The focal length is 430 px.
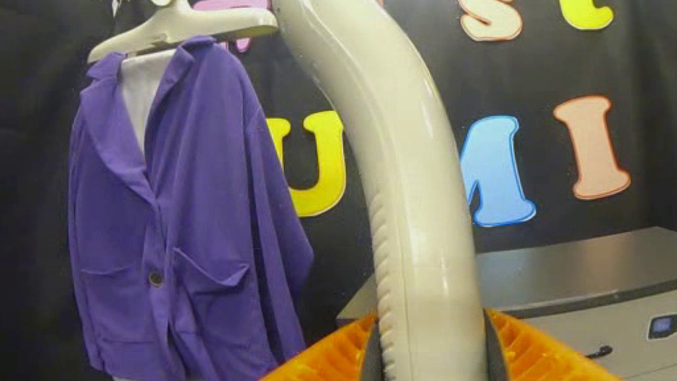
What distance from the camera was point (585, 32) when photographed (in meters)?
0.962

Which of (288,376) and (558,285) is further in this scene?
(558,285)

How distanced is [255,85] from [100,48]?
55.1cm

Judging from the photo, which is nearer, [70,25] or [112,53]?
[112,53]

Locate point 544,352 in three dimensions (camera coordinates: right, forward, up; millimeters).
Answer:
(52, 101, -53)

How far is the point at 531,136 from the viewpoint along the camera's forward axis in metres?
0.985

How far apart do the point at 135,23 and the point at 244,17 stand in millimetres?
1069

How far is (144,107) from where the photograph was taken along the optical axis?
626mm

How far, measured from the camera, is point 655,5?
33.07 inches

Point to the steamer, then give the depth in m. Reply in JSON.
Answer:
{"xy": [412, 215], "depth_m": 0.125}

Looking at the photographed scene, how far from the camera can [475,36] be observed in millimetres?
1061

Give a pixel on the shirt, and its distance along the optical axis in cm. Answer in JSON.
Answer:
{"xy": [184, 215], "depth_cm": 56.8}

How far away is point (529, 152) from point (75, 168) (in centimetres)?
98.5

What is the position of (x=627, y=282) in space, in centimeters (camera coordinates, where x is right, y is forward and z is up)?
(33.3, 42.5, -14.3)

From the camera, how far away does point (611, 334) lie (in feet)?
1.360

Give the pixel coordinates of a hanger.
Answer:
(184,25)

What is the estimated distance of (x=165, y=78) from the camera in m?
0.585

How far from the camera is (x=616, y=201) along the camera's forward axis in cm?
90.6

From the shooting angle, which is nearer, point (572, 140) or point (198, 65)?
point (198, 65)

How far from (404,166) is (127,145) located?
59.1 centimetres
